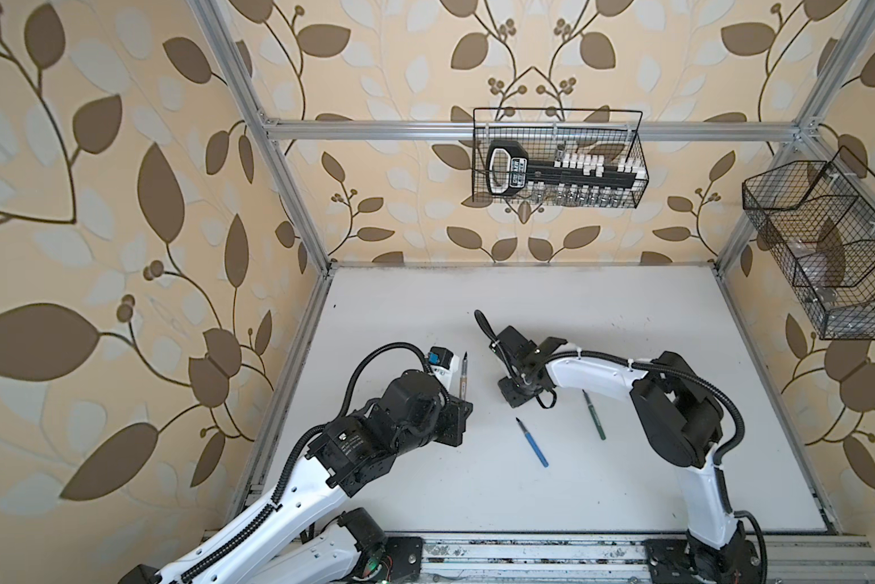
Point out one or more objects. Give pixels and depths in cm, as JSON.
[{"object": "black tool in basket", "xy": [510, 169], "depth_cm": 84.6}, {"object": "green pen", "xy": [603, 436], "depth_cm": 89.9}, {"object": "aluminium frame back bar", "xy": [272, 130], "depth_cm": 93.0}, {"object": "aluminium base rail", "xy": [673, 566], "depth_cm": 72.7}, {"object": "blue pen", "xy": [533, 443], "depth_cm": 88.5}]
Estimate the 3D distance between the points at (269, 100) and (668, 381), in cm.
96.9
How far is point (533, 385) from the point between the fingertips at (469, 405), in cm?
12.1
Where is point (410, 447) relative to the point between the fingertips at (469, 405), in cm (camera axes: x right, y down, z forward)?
-7.0, 2.0, -16.4
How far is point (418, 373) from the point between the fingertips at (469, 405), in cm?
20.0
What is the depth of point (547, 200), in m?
0.89
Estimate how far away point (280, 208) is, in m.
1.06
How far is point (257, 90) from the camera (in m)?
0.89
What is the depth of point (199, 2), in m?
0.74
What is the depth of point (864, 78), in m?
0.80
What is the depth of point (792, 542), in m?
0.78
